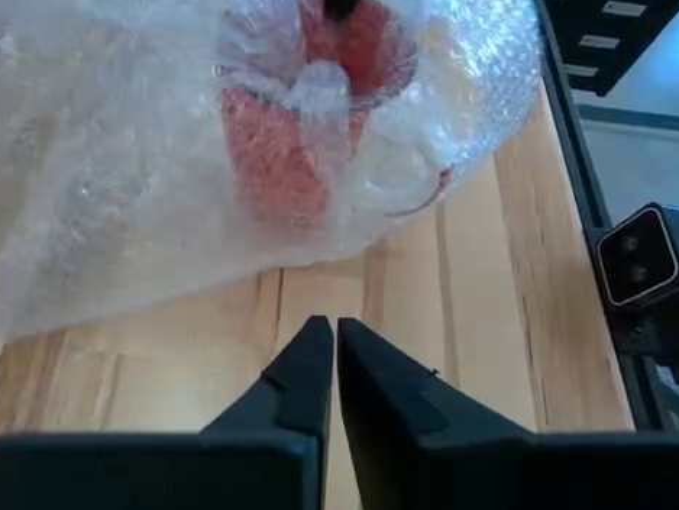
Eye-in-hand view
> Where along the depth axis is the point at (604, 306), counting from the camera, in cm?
28.6 cm
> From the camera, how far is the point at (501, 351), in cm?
26.2 cm
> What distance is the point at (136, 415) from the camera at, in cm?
21.2 cm
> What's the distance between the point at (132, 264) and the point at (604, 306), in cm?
27.1 cm
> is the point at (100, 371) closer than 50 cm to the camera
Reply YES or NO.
YES
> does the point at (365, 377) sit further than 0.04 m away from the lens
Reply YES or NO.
YES
